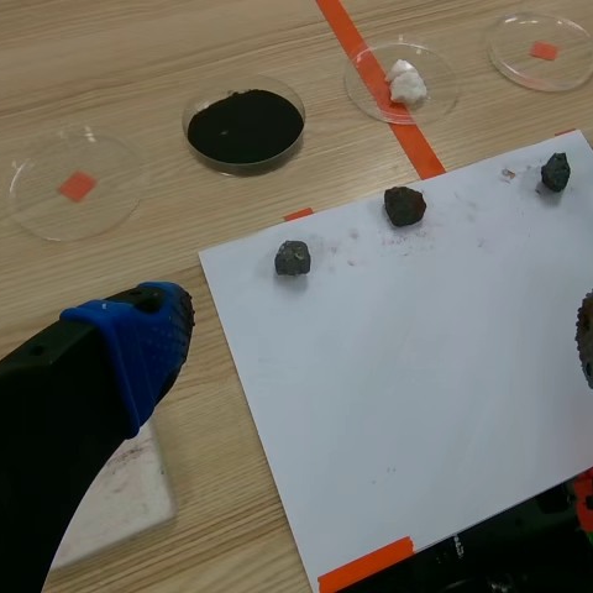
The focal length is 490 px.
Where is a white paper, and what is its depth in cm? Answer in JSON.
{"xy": [437, 371], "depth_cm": 28.5}
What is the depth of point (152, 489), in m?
0.238
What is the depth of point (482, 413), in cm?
27.5
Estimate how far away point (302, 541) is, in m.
0.241
